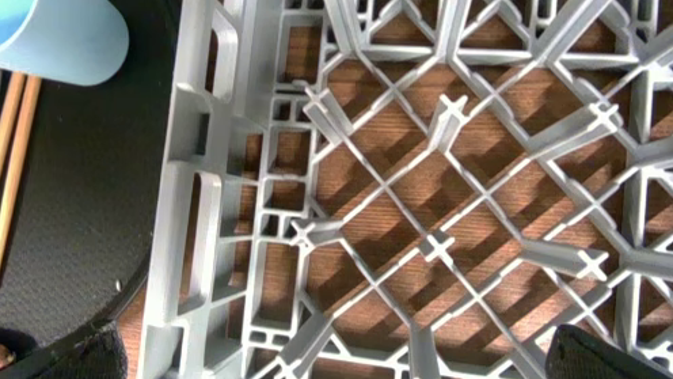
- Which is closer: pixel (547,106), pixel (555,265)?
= pixel (555,265)
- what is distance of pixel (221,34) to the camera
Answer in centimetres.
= 21.0
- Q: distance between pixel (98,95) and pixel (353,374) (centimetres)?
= 24.6
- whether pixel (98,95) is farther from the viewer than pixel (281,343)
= yes
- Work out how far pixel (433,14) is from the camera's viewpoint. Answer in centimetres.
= 25.4
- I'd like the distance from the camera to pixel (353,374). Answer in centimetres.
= 25.7
